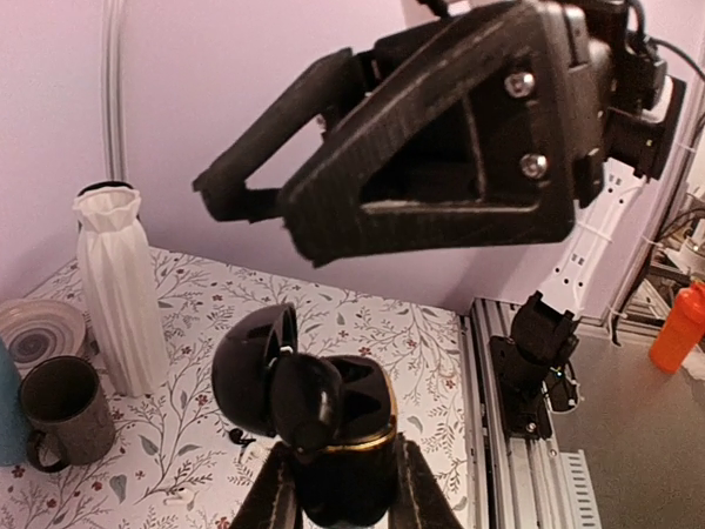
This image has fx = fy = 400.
Question: Does point (502, 416) appear deeper in the image than point (181, 220)?
Answer: no

Question: Could you estimate how far point (460, 513) is from the camera? Give it in centimeters. Roughly is fine.
Answer: 34 cm

Question: How far apart, point to point, are point (485, 127) and point (460, 513)? Give it in centimeters. Roughly is fine.
Answer: 38 cm

Question: If you stretched a string from point (106, 116) straight to point (424, 436), how long would it be? Give it in centimeters. Roughly is fine.
Answer: 76 cm

Question: What depth does the camera see point (485, 127) at? Give it in centimeters. Roughly is fine.
Answer: 10 cm

Question: please estimate depth for point (424, 436)
Give it in centimeters. Roughly is fine.
Answer: 44 cm

